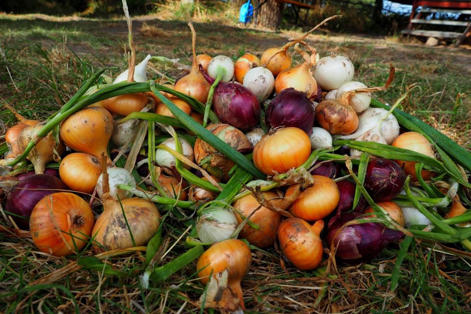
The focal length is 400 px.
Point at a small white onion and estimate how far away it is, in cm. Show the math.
Position in the image: (216, 224)
Opposite edges: (196, 232), (235, 217)
Size in the image = sqrt((235 - 196)^2 + (232 - 217)^2) = 42 px
Actual size: about 5.3 cm
Distance from the camera = focal length * actual size / size in the image = 400 * 5.3 / 42 = 50.5 cm
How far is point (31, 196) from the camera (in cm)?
54.2
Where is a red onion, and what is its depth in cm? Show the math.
Position in the image: (358, 238)
Opposite edges: (327, 236), (400, 238)
Size in the image = sqrt((400 - 327)^2 + (238 - 236)^2) = 73 px
Actual size: about 9.4 cm
Distance from the camera = focal length * actual size / size in the image = 400 * 9.4 / 73 = 51.5 cm
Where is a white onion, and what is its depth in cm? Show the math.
Position in the image: (333, 71)
Opposite edges: (314, 78), (353, 65)
Size in the image = sqrt((353 - 314)^2 + (78 - 65)^2) = 41 px
Actual size: about 7.2 cm
Distance from the camera = focal length * actual size / size in the image = 400 * 7.2 / 41 = 70.2 cm
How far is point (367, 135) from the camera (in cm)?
61.9
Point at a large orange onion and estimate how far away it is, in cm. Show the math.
Position in the image: (61, 223)
Opposite edges: (38, 248), (84, 200)
Size in the image = sqrt((84 - 38)^2 + (248 - 200)^2) = 66 px
Actual size: about 8.4 cm
Distance from the camera = focal length * actual size / size in the image = 400 * 8.4 / 66 = 50.9 cm
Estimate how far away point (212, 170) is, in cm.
60.6
